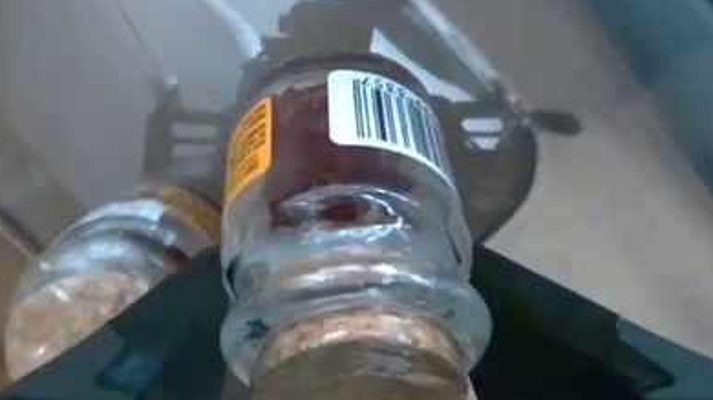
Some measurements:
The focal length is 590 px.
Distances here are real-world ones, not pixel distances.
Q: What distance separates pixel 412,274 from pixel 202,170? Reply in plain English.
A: The distance of pixel 412,274 from pixel 202,170 is about 9.5 centimeters.
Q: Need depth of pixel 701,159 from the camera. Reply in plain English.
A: The depth at pixel 701,159 is 16.5 centimeters.
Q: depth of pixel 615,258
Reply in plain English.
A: The range from the camera to pixel 615,258 is 17.4 centimeters.
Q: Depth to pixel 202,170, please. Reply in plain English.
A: From the lens, pixel 202,170 is about 15.8 centimeters away.
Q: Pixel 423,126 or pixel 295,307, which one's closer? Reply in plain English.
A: For pixel 295,307 versus pixel 423,126, closer to the camera is pixel 295,307.
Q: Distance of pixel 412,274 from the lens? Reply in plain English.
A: Pixel 412,274 appears at a camera distance of 7.8 centimeters.
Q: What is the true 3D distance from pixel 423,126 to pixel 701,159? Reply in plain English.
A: A string stretched from pixel 423,126 to pixel 701,159 would measure 9.5 centimeters.
